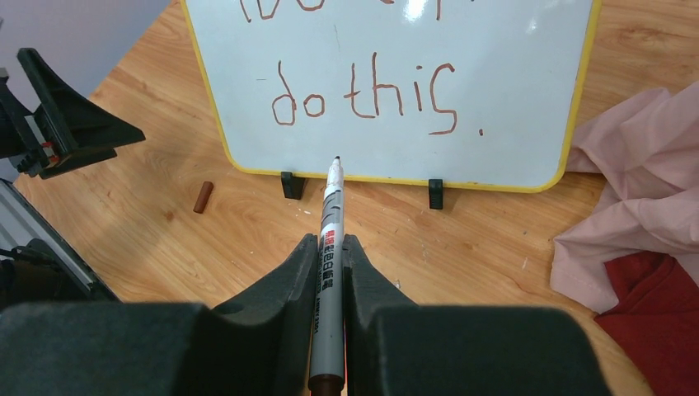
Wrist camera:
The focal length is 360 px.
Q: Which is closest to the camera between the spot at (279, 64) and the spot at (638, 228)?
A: spot at (638, 228)
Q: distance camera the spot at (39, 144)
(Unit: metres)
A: 0.335
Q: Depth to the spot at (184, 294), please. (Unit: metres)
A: 0.409
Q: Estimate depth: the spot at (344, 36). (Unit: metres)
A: 0.301
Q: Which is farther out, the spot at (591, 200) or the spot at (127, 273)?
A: spot at (127, 273)
